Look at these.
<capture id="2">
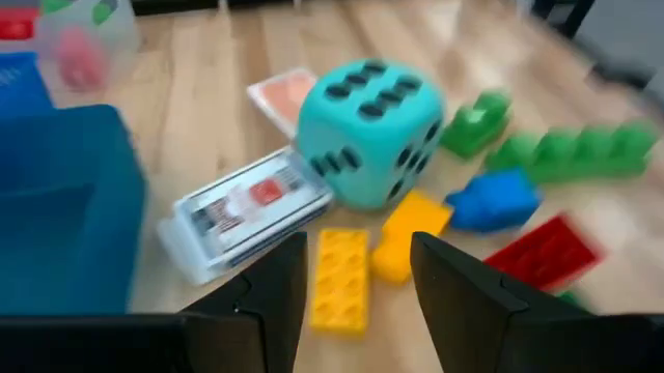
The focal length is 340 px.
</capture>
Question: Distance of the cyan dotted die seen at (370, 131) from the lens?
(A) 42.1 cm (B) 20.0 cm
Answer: (B) 20.0 cm

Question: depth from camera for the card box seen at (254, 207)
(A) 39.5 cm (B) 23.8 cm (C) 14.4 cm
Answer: (B) 23.8 cm

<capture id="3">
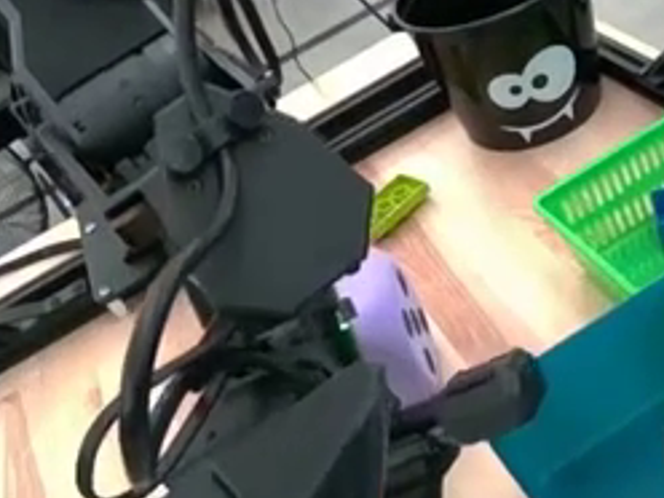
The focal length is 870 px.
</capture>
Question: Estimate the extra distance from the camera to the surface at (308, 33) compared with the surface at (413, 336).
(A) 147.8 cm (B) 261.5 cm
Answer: (B) 261.5 cm

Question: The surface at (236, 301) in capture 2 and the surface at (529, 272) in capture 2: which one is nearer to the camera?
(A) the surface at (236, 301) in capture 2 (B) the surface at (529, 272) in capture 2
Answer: (A) the surface at (236, 301) in capture 2

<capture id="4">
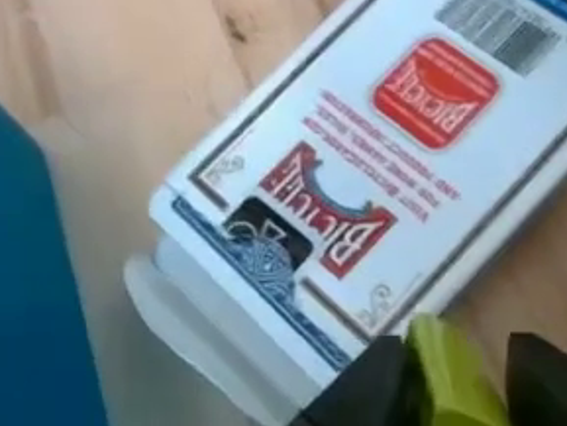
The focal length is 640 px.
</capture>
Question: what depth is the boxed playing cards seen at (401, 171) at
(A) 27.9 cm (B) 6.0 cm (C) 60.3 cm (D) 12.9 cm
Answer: (D) 12.9 cm

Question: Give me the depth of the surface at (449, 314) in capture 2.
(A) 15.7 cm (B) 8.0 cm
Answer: (B) 8.0 cm

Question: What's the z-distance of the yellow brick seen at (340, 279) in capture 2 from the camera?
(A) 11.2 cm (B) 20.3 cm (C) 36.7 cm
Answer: (B) 20.3 cm

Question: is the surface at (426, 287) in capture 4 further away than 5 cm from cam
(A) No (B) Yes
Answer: (B) Yes

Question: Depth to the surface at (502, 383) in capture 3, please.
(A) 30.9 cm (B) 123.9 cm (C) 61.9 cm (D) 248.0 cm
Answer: (A) 30.9 cm

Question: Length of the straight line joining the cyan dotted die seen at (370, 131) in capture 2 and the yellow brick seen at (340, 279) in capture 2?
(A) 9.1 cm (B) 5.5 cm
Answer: (A) 9.1 cm

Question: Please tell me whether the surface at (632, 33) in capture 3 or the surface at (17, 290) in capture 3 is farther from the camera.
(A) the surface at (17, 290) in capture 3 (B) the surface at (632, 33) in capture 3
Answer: (B) the surface at (632, 33) in capture 3

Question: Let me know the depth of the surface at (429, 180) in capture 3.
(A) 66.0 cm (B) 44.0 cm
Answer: (A) 66.0 cm

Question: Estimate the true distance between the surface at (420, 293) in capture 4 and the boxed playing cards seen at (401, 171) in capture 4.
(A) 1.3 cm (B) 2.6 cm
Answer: (B) 2.6 cm

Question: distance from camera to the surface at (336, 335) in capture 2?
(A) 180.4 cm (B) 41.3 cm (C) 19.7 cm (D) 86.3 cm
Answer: (C) 19.7 cm

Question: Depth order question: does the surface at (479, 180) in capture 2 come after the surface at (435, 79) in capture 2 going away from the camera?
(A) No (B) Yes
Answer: (A) No

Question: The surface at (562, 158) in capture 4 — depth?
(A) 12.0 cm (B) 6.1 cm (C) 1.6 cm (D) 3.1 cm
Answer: (A) 12.0 cm

